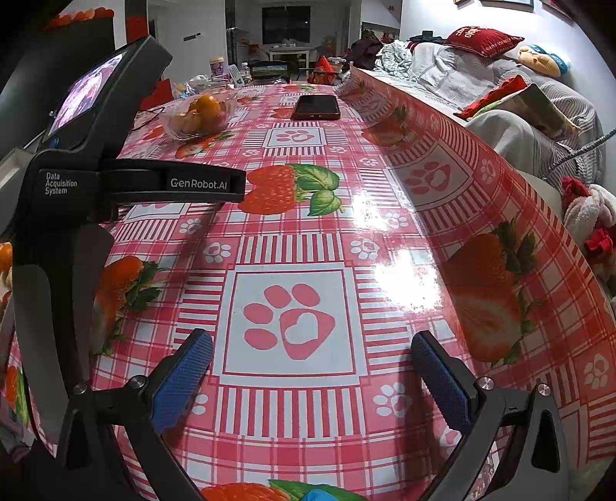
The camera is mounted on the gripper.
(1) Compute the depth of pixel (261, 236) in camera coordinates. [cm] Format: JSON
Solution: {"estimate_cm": 15.8}
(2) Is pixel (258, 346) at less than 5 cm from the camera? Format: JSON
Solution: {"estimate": false}
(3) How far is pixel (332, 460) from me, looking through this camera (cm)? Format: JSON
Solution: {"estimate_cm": 7.0}
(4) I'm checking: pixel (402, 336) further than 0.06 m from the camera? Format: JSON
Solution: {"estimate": true}
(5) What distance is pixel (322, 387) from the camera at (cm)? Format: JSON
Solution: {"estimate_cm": 9.5}
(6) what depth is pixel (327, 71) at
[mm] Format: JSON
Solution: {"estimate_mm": 1870}
